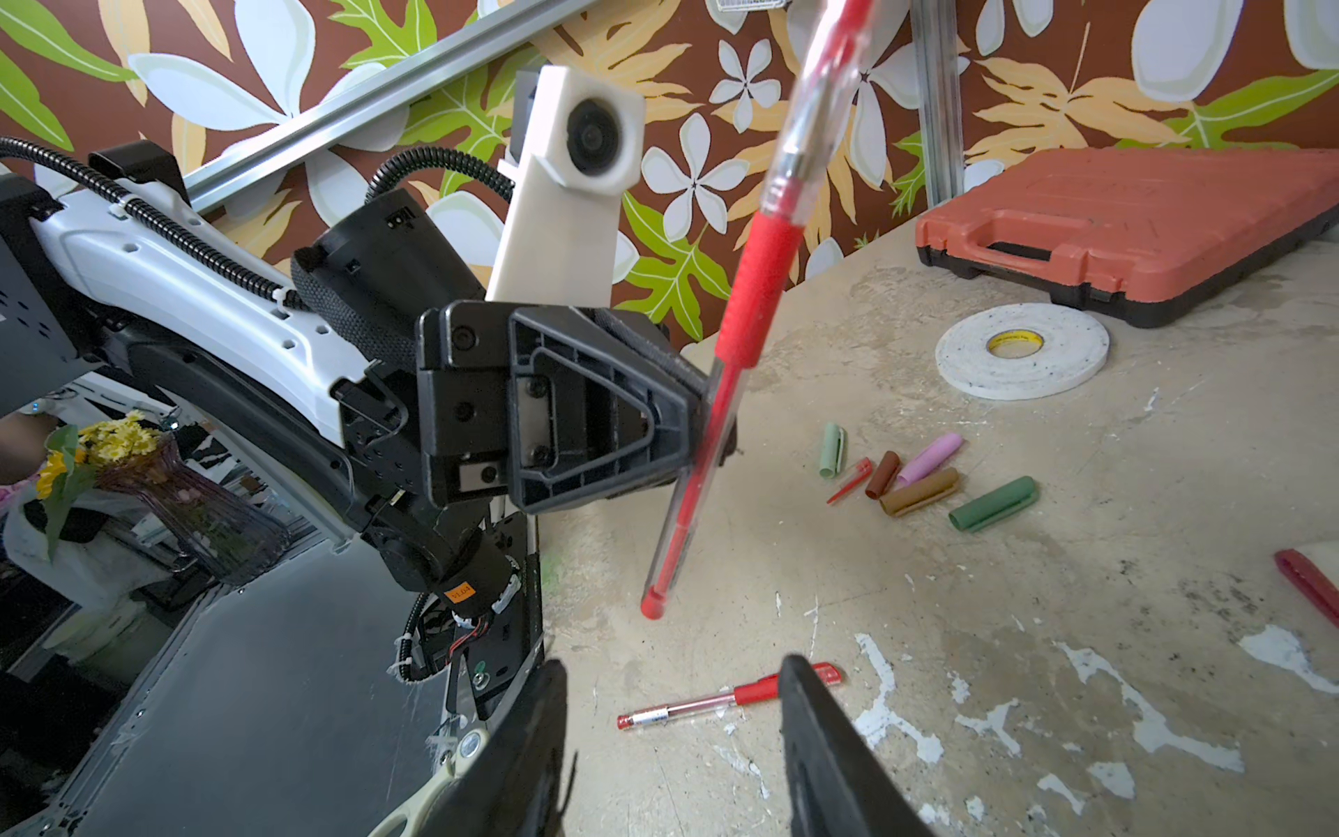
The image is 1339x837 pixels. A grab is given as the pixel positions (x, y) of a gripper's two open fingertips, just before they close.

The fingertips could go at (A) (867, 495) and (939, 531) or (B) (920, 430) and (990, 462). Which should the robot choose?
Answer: B

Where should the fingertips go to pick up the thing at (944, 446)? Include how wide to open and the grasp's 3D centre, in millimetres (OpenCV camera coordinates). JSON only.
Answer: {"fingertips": [[879, 515], [978, 451]], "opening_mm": 90, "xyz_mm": [196, 48, 354]}

